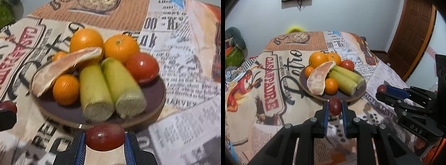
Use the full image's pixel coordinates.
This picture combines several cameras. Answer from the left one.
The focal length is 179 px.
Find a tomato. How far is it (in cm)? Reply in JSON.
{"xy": [142, 67], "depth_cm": 24.7}
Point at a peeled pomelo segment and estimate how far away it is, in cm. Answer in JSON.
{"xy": [62, 65], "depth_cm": 23.2}
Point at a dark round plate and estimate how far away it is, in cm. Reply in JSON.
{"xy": [154, 102], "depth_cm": 22.0}
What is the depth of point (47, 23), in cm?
44.2
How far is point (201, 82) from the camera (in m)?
0.251
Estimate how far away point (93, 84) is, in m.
0.204
